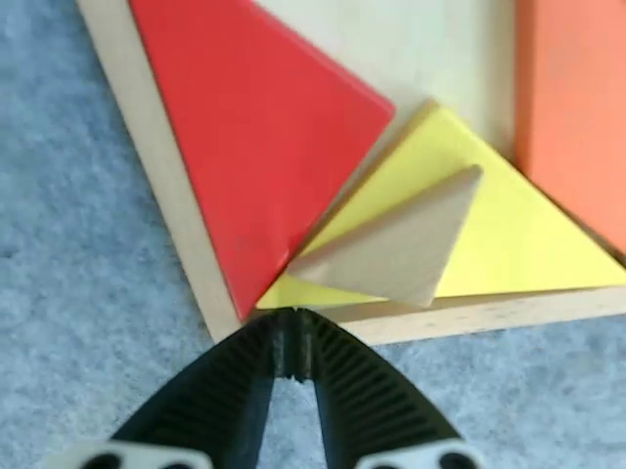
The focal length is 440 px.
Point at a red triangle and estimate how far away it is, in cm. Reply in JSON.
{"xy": [275, 124], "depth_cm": 9.6}
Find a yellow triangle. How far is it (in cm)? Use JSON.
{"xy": [518, 244], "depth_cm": 10.6}
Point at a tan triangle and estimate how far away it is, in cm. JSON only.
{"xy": [392, 258], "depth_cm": 10.6}
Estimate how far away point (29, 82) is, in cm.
10.3
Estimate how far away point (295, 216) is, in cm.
10.5
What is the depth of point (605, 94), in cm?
9.1
